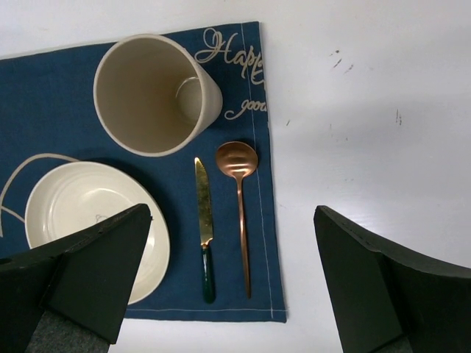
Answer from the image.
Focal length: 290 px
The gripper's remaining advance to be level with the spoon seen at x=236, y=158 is 13.9 centimeters.
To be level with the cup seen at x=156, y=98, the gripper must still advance 16.2 centimeters.
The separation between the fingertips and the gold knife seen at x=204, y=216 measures 22.0 centimeters.
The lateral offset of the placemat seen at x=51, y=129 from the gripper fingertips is 23.7 centimeters left.
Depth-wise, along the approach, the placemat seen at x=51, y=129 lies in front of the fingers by 19.4 centimeters.
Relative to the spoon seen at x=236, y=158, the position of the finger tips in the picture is lower.
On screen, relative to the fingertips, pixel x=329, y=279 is lower.
